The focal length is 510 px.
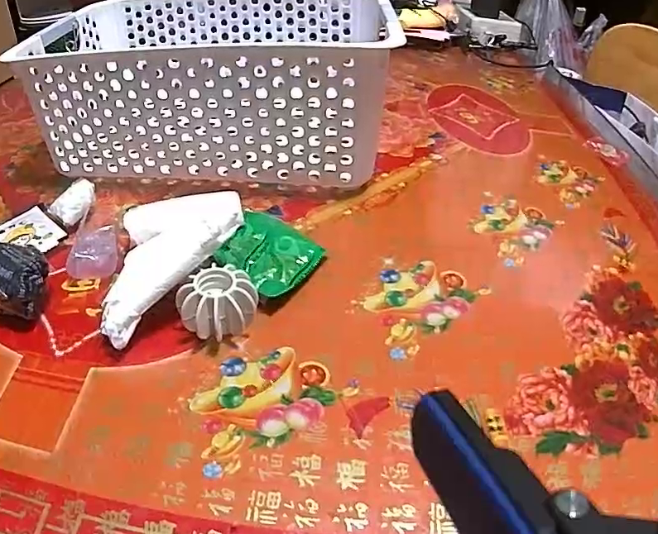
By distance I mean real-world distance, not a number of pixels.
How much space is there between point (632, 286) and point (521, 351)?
0.13m

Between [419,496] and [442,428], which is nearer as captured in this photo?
[442,428]

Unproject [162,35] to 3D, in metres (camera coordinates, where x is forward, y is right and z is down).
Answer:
(0.500, -0.174, -0.258)

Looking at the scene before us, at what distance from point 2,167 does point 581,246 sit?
1.782ft

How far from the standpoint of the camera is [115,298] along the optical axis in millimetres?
270

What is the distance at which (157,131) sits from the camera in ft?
1.18

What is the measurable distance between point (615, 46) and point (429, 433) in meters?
0.90

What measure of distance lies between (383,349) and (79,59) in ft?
0.95

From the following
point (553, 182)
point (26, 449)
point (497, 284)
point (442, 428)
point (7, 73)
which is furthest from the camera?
point (7, 73)

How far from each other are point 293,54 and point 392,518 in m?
0.28

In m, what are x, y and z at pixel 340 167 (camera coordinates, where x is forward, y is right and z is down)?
(0.385, 0.010, -0.075)

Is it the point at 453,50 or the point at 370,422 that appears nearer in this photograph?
the point at 370,422

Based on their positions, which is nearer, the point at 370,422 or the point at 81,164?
the point at 370,422

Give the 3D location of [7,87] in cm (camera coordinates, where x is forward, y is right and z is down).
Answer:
(60.3, -46.0, -26.8)

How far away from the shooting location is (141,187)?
1.339 ft

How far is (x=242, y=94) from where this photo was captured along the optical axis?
13.26 inches

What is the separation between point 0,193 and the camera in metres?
0.40

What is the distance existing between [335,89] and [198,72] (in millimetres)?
96

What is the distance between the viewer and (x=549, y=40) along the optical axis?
90.8 cm

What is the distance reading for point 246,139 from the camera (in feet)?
1.21

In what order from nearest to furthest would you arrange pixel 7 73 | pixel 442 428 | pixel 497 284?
pixel 442 428 < pixel 497 284 < pixel 7 73

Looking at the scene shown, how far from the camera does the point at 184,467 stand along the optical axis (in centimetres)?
23.0

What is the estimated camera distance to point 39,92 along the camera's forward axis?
1.108 feet
